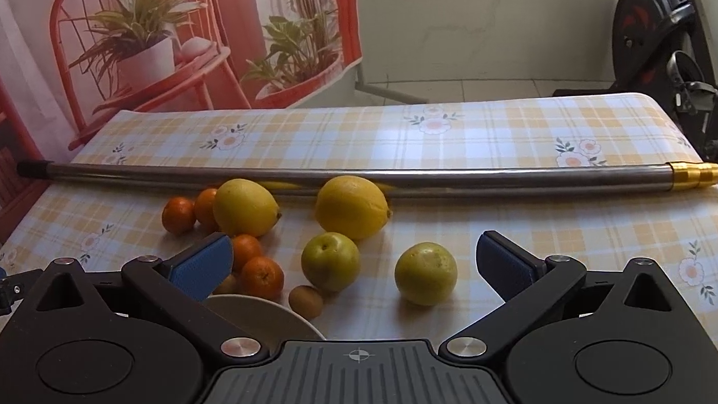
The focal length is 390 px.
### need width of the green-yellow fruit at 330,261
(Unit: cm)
4.6

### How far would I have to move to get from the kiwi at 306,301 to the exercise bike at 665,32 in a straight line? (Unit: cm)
106.2

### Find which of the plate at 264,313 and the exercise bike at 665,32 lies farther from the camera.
exercise bike

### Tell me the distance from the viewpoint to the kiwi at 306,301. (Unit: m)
0.270

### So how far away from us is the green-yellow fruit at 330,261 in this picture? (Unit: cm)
27.6

